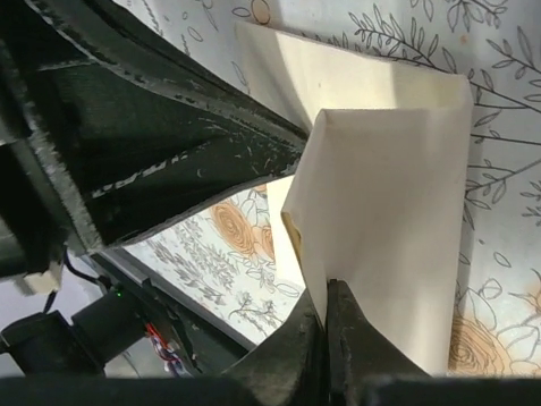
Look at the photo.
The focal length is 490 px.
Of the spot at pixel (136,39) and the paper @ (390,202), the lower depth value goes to the paper @ (390,202).
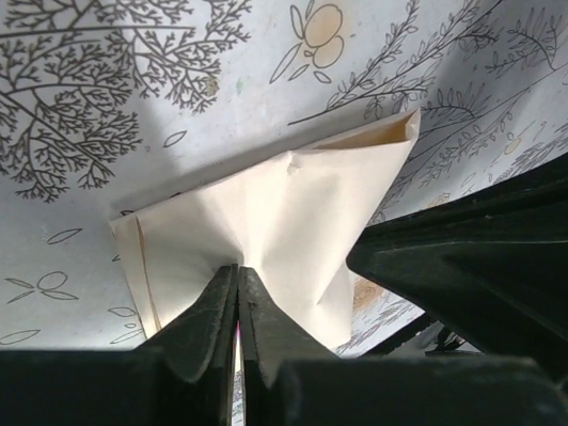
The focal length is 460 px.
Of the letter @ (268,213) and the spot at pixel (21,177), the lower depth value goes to the spot at pixel (21,177).
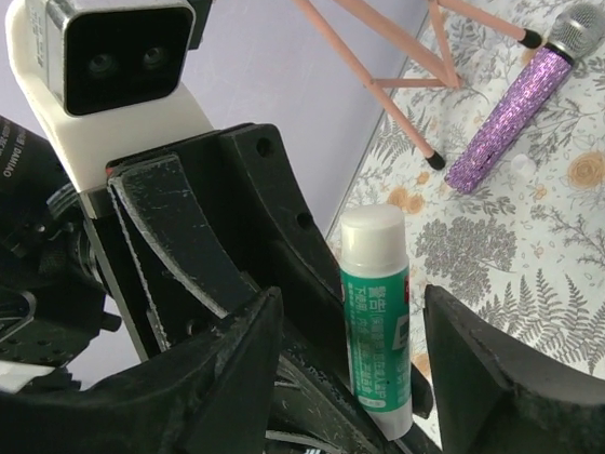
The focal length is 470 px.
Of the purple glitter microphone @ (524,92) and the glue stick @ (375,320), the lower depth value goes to the glue stick.
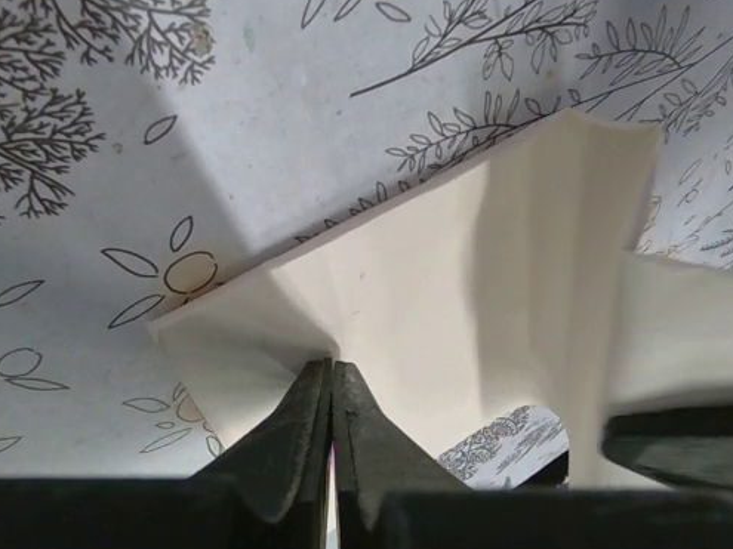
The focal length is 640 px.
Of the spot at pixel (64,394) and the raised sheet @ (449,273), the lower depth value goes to the spot at pixel (64,394).
